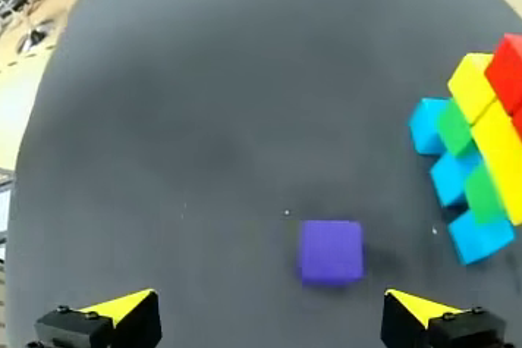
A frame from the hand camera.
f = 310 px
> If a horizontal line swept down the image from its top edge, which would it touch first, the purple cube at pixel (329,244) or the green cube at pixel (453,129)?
The green cube.
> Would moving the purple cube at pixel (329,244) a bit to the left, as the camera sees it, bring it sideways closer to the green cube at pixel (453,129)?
No.
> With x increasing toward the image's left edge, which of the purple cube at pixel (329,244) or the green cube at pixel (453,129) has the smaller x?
The green cube.
